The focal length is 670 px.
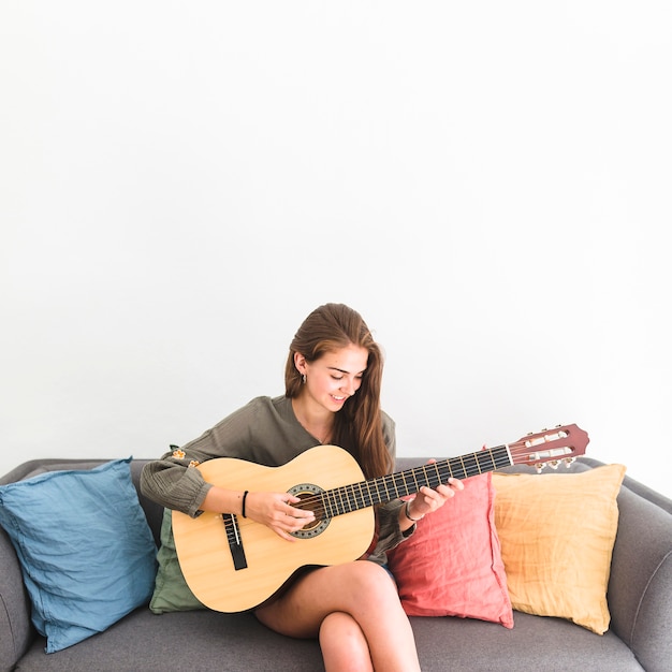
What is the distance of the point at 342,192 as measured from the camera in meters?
2.36

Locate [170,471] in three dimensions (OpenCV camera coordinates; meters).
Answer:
(-0.43, 0.35, 1.75)

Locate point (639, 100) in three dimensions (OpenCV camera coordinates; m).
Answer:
(1.07, -0.83, 2.37)

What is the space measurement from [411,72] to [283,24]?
467 mm

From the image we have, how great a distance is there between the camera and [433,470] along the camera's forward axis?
1.67 metres

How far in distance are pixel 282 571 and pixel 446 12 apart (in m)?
1.88

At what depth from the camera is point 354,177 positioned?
7.74 feet

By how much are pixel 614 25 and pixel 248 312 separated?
1.62 meters

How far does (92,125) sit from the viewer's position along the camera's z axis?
2.29 metres

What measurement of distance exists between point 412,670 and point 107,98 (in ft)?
6.52

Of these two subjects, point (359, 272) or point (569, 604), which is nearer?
point (569, 604)

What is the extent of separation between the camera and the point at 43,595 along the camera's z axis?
68.7 inches

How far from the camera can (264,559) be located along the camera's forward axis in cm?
170

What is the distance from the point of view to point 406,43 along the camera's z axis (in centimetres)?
232

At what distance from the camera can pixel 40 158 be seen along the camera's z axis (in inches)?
90.7

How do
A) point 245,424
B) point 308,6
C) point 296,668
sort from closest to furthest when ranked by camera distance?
point 296,668, point 245,424, point 308,6

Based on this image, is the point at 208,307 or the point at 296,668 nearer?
the point at 296,668

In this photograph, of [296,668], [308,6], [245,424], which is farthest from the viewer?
[308,6]

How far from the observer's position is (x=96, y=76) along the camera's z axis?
2.28 metres

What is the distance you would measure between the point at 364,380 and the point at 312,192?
82cm

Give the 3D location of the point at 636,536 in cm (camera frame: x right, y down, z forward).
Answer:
(80, 54, 179)

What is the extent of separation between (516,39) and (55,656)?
235 centimetres
